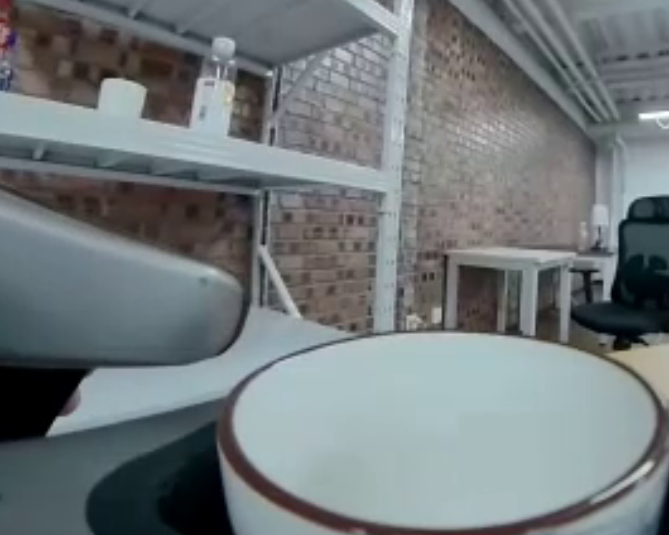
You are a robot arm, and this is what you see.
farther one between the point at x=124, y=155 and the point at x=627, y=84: the point at x=627, y=84
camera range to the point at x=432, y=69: 1.8 m
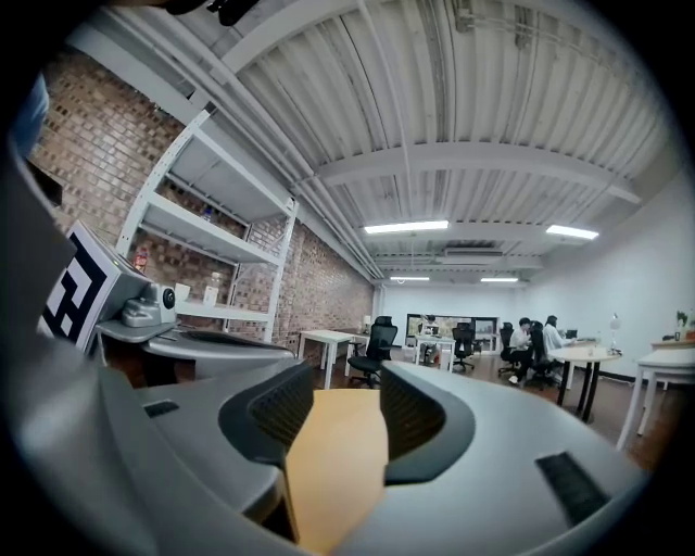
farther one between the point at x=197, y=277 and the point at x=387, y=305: the point at x=387, y=305
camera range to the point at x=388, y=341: 2.2 m
